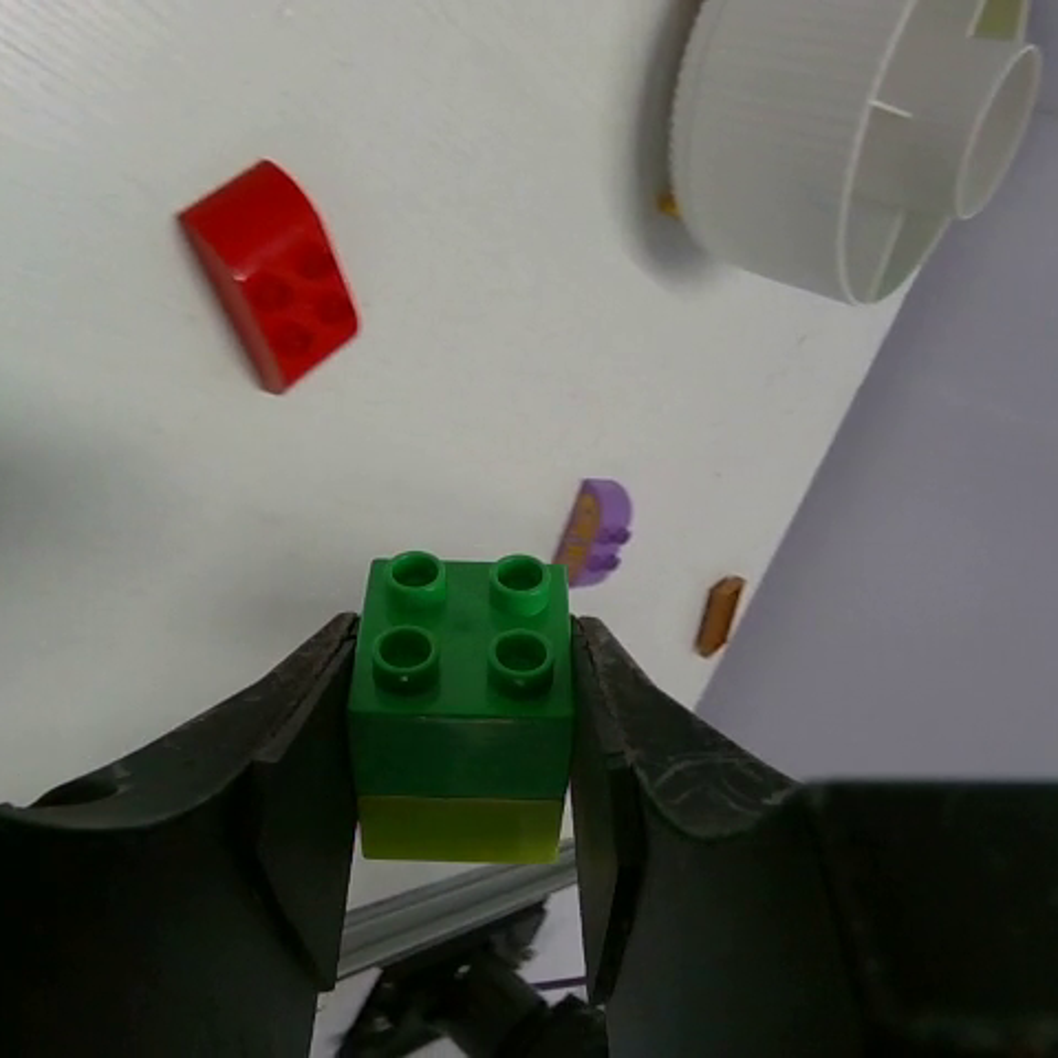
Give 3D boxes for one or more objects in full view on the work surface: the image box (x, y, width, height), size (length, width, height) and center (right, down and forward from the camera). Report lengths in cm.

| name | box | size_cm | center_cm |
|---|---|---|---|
| red toy block | [179, 161, 180, 231] | [5.3, 3.4, 1.9] | [-7.5, -7.3, 24.8] |

